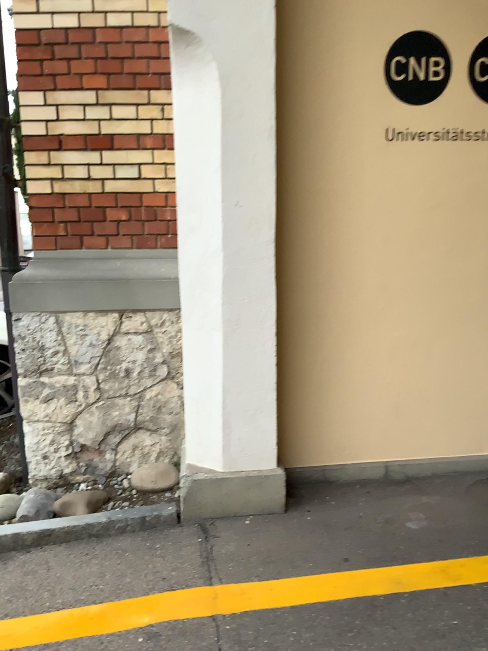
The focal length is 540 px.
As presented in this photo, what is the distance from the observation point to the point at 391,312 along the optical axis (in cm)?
275

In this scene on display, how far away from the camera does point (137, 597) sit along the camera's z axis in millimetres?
2033

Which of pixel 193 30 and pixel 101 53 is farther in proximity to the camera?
pixel 101 53

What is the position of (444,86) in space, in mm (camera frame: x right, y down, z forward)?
(954, -1095, 2551)

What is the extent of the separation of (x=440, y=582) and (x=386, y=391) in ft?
3.25

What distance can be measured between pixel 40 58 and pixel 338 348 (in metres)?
2.06

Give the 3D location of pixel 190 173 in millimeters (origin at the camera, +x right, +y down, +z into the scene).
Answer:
(-230, -640, 2375)

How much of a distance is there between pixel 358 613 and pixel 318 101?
2147 mm

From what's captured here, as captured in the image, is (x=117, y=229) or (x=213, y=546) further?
(x=117, y=229)

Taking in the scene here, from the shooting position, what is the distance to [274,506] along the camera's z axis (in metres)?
2.58

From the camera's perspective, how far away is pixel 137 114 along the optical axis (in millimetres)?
2693

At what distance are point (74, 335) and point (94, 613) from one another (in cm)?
133

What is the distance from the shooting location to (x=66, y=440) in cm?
289

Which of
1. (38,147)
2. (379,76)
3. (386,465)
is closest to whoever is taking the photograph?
(379,76)

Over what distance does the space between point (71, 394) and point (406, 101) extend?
7.30ft

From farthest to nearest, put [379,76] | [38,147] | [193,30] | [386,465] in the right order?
[386,465]
[38,147]
[379,76]
[193,30]

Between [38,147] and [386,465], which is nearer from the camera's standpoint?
[38,147]

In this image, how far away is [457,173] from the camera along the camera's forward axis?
104 inches

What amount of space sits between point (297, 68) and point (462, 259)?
1.24m

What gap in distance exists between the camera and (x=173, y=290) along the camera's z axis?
2.81 metres

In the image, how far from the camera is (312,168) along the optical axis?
8.46 ft

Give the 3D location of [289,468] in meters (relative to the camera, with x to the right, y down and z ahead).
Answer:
(0.25, 0.79, 2.84)

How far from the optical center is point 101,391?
286 cm
